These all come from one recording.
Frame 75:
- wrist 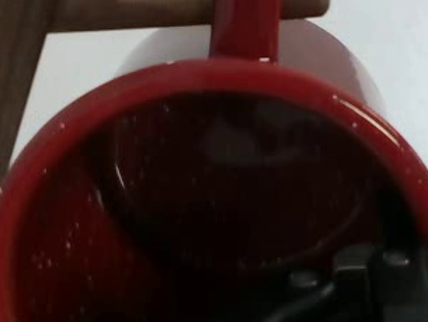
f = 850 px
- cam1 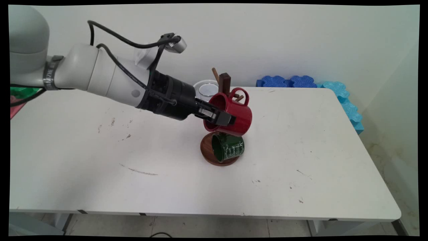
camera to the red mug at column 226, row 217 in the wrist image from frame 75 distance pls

237 mm

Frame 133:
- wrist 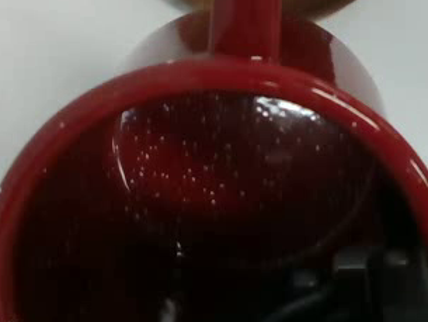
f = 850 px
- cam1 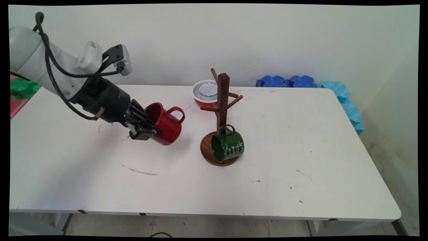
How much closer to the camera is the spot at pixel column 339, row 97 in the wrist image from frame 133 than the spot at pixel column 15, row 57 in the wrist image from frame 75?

53 mm

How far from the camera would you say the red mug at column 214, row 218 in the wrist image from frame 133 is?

237 mm

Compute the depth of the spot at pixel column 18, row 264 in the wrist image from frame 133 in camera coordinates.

179 mm

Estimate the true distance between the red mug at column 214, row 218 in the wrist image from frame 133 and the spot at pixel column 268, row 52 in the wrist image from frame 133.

83 mm

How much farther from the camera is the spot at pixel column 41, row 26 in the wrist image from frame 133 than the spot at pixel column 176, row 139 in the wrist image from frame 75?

189 mm

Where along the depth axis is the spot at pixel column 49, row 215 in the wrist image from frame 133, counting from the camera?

198 mm

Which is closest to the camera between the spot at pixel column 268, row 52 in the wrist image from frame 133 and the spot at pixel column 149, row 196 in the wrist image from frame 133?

the spot at pixel column 268, row 52 in the wrist image from frame 133

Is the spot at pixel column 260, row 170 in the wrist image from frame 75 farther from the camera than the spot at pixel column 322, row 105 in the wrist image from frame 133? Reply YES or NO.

YES

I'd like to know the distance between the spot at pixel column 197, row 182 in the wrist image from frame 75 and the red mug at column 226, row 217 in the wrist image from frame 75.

13 mm

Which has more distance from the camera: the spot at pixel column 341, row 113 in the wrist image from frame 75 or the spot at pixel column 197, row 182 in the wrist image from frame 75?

the spot at pixel column 197, row 182 in the wrist image from frame 75

